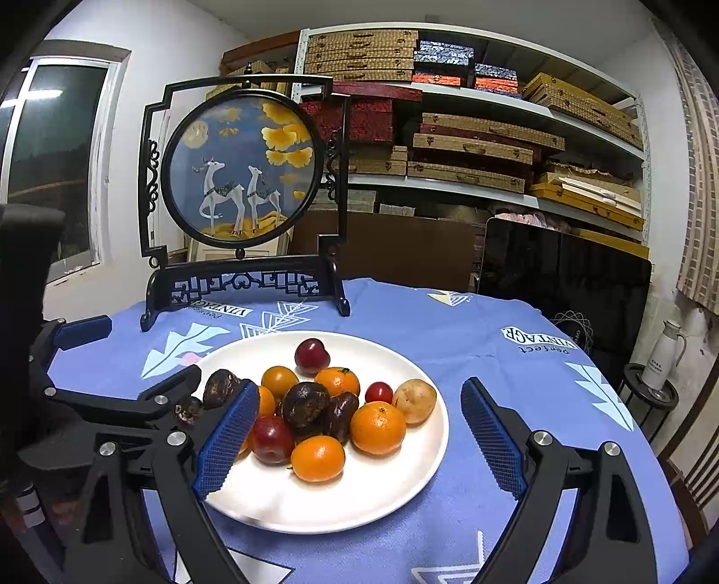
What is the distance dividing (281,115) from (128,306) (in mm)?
1257

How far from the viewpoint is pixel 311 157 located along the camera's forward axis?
44.3cm

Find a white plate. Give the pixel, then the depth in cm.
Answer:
(403, 485), 16.3 cm

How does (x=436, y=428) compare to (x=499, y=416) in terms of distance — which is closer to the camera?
(x=499, y=416)

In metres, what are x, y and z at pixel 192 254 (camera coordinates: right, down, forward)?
(-0.935, -0.281, 1.313)

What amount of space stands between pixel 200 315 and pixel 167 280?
3.92 inches

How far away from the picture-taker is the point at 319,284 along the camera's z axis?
1.788 feet

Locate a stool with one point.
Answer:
[635,379]

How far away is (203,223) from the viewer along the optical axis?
42.4 cm

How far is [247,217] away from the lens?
448 millimetres

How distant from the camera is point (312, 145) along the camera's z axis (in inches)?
17.14

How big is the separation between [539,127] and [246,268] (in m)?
1.45

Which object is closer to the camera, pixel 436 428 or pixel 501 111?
pixel 436 428

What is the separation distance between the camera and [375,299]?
0.57 m

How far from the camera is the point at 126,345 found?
321mm

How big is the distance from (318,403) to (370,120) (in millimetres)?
1115

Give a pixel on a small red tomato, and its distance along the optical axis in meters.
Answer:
(378, 391), 0.252 meters

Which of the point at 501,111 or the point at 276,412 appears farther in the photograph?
the point at 501,111

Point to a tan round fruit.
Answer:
(414, 400)

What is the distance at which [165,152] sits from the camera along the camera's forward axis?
34.6 centimetres

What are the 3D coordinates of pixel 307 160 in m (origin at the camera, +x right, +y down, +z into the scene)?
(-0.097, -0.261, 0.443)
